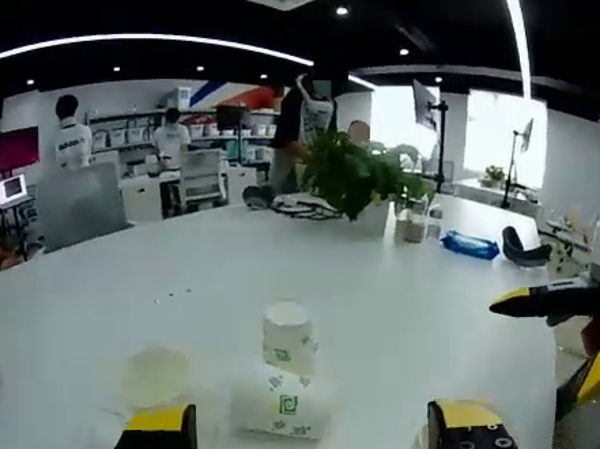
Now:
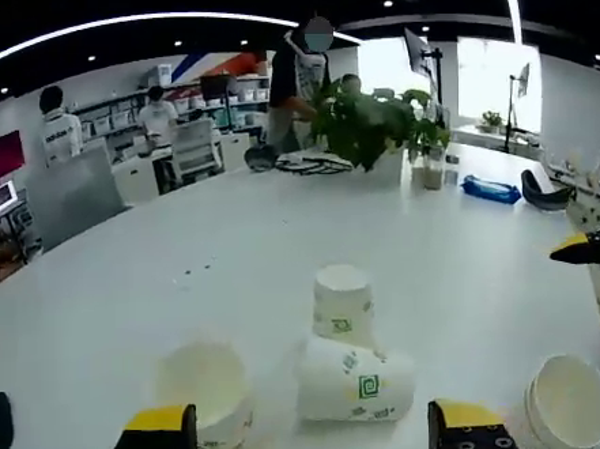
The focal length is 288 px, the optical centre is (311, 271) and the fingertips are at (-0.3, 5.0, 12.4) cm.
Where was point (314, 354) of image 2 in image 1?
[250, 373]
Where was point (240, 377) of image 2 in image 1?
[184, 382]
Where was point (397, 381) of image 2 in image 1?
[315, 404]
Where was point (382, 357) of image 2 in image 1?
[307, 382]
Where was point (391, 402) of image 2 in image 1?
[307, 420]
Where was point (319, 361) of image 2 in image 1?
[251, 379]
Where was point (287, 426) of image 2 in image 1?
[224, 430]
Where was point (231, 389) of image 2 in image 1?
[173, 390]
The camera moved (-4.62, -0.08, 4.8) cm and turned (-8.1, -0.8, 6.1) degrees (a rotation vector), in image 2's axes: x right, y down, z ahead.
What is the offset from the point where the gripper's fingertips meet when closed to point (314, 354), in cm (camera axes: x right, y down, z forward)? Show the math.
In image 1: (250, 373)
Lens distortion: too large to triangulate
Depth by eye: about 20.2 cm
Right of the camera: about 0.2 cm
Down from the camera: about 6.0 cm
From the fingertips = (right, down, depth) - fingertips = (0.2, 6.0, 20.2) - (-0.3, 5.0, 12.4) = (0.5, 1.0, 7.8) cm
If I closed now, would that point be between the fingertips? no
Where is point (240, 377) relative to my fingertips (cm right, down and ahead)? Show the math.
In image 1: (184, 382)
Lens distortion: too large to triangulate
Depth by eye: about 17.4 cm
Right of the camera: about -4.6 cm
Down from the camera: about 6.9 cm
From the fingertips = (right, down, depth) - fingertips = (-4.6, 6.9, 17.4) - (-0.3, 5.0, 12.4) = (-4.3, 1.9, 5.0) cm
If I closed now, would that point be between the fingertips? no
